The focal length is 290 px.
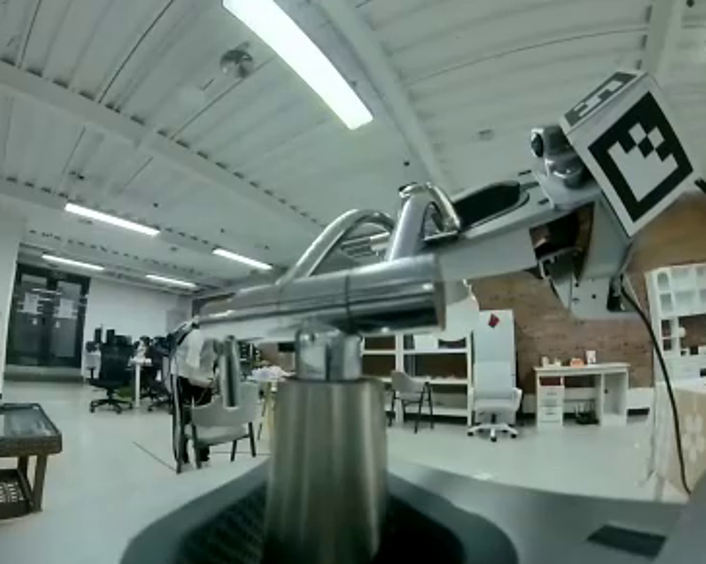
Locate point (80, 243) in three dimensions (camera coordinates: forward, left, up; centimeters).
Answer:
(353.6, 435.6, 73.4)

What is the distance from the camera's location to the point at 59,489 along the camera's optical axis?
1.006 metres

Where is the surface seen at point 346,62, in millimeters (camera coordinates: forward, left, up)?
(1779, 3, 1500)

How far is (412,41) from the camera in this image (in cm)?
163.1

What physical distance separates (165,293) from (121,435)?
9.568 ft

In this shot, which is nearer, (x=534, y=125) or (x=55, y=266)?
(x=534, y=125)

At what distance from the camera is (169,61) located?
4.937 feet

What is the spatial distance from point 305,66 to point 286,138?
1127mm

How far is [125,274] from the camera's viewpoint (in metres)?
3.971

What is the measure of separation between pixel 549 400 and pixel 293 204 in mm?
4128

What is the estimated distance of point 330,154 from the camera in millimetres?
2769

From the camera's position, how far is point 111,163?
2.339 metres

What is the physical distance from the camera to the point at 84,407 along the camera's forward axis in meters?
2.857

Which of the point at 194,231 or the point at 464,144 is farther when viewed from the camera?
the point at 194,231

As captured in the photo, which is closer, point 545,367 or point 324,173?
point 324,173

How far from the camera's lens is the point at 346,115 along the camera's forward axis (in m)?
1.803

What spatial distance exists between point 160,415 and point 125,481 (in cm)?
224.2

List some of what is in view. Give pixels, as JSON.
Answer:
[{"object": "short upright post", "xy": [324, 510]}]
